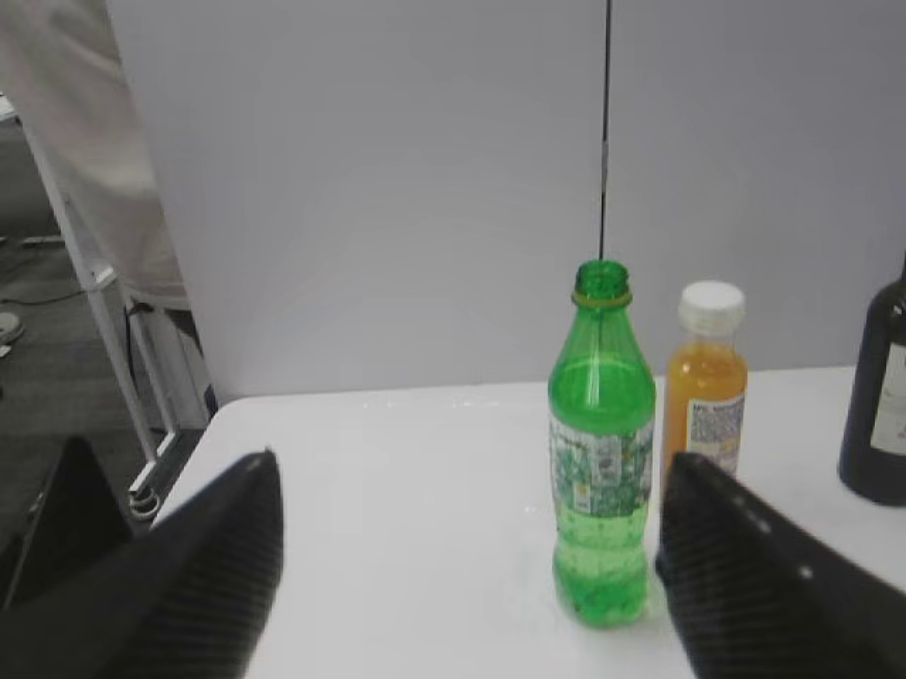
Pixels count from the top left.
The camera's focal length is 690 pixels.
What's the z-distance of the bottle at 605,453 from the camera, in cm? Close to 38.4 centimeters.
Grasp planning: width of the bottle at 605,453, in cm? Around 5.7 centimeters across.
